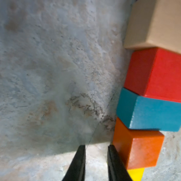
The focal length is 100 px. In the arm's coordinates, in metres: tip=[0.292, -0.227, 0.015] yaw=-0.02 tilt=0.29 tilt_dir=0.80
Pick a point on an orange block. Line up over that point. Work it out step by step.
Orange block: at (139, 149)
Going straight down, the gripper lands at: (94, 144)
Error right in the image ≈ 0.029 m
Error up in the image ≈ 0.015 m (measured parallel to the ground, though from here the point appears below the landing spot)
Image right, in the arm's axes = (cos(yaw), sin(yaw)) = (cos(-0.02), sin(-0.02)) = (1.000, -0.020)
Image up, in the arm's axes = (-sin(yaw), cos(yaw)) = (0.020, 1.000)
Move = error right · image right + error up · image up = 0.029 · (1.000, -0.020) + 0.015 · (0.020, 1.000) = (0.029, 0.014) m
New position = tip + move = (0.292, -0.227) + (0.029, 0.014) = (0.321, -0.213) m
Distance to move = √(0.029² + 0.014²) = 0.032 m
Already lined up (within 0.02 m)? 0.032 ≥ 0.02, so no
